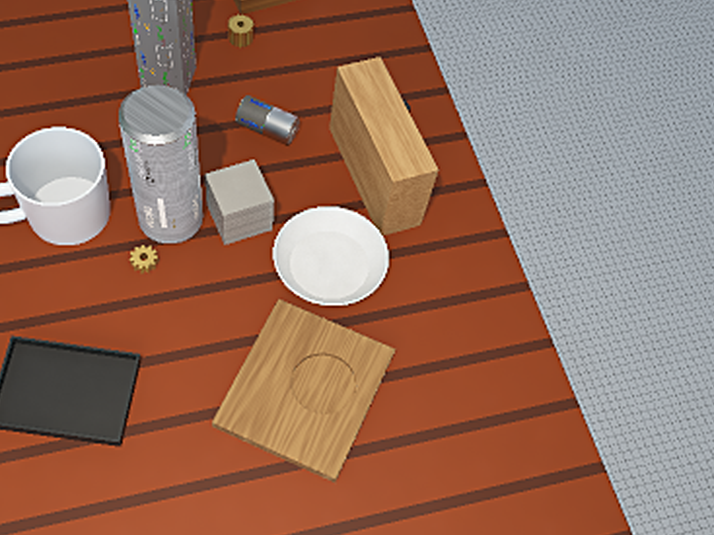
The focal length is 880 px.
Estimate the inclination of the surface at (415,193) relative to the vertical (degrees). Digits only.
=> 0
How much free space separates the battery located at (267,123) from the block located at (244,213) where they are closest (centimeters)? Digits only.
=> 5
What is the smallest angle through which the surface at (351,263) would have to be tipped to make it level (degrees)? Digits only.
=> 0
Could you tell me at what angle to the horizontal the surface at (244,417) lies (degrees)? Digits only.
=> 0
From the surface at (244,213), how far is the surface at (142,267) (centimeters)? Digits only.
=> 9
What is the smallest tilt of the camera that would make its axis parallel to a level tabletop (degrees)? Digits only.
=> 58
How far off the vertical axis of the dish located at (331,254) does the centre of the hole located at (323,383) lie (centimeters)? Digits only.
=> 11
